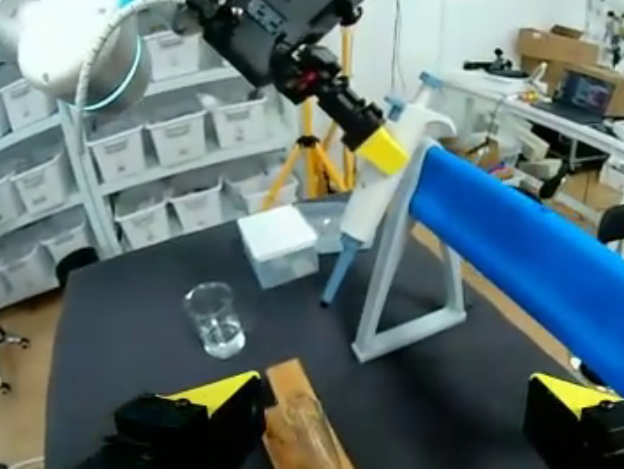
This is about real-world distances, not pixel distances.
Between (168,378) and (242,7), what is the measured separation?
1.438 feet

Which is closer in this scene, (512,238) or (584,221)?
(512,238)

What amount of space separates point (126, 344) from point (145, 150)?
1.477m

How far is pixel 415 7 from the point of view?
7.318 ft

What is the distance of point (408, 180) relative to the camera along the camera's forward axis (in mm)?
340

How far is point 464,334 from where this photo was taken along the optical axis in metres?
0.458

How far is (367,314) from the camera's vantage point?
426 millimetres

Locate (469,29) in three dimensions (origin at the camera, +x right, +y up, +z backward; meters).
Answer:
(1.155, 1.659, -2.435)

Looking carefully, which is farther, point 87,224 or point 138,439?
point 87,224

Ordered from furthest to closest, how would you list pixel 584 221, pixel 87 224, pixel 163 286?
1. pixel 584 221
2. pixel 87 224
3. pixel 163 286

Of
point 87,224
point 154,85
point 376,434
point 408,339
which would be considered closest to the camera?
point 376,434

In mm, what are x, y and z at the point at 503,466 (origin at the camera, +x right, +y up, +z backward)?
(185, -244, -293)

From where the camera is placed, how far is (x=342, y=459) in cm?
26.3

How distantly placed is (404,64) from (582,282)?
2.629 meters

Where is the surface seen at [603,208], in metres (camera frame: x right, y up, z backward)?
(2.096, 0.212, -2.099)

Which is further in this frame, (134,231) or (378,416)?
(134,231)

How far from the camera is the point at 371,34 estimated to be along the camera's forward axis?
7.334ft

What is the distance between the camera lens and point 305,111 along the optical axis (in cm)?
175.3

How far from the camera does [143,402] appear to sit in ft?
0.274

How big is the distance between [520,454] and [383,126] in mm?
356

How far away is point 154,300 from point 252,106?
1.360 meters

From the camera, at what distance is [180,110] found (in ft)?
6.096

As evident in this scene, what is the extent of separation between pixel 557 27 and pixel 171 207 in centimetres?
356.3
